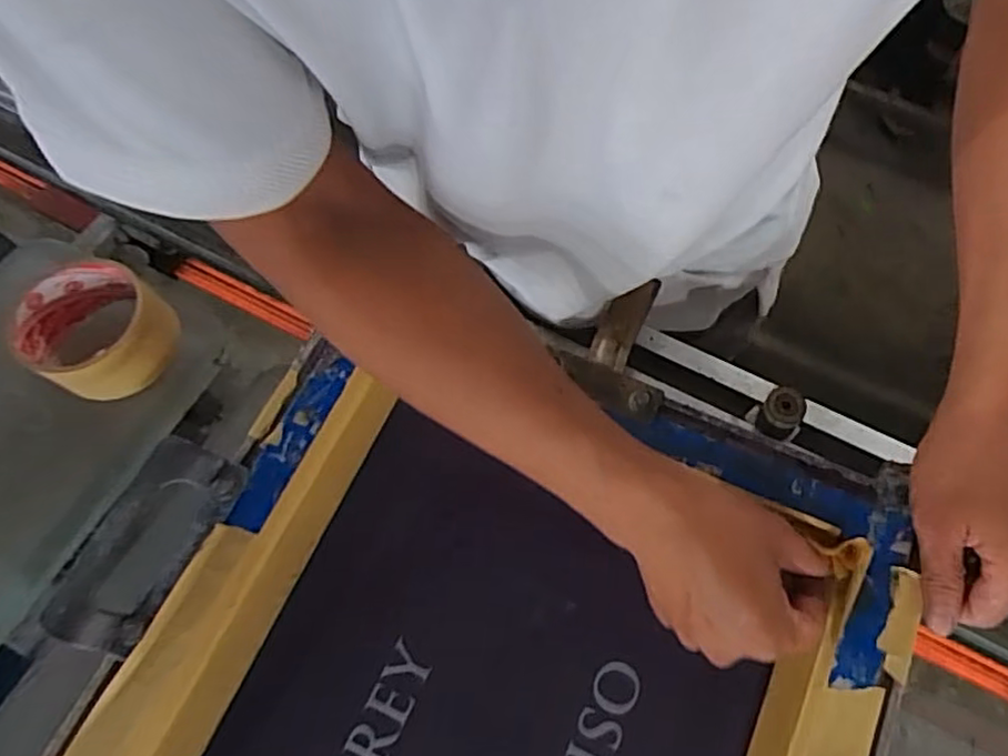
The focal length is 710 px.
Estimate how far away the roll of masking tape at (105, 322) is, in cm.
48.5
